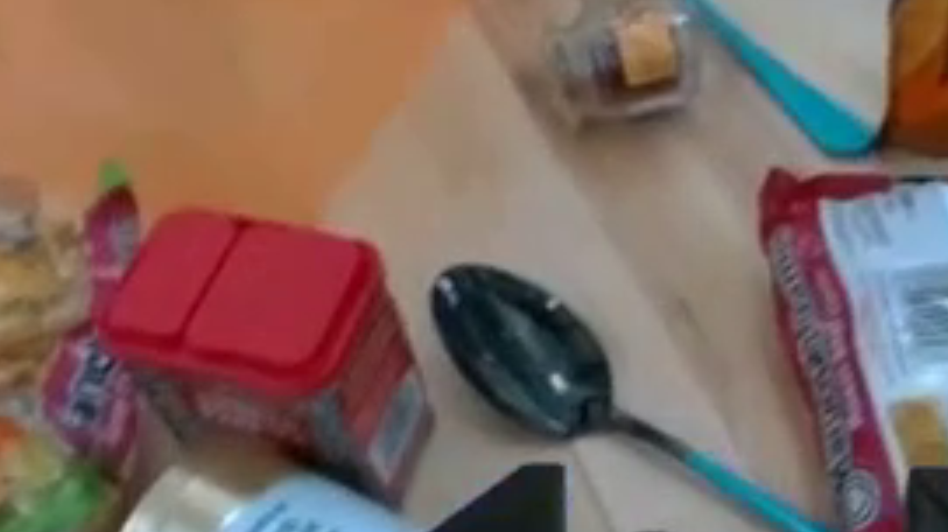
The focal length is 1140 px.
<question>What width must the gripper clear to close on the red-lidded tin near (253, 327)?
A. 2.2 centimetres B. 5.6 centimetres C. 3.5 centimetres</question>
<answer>B</answer>
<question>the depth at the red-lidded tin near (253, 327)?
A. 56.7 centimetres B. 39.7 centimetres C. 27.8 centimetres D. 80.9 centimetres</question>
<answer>C</answer>
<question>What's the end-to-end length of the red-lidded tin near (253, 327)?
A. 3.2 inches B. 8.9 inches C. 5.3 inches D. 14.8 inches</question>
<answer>A</answer>
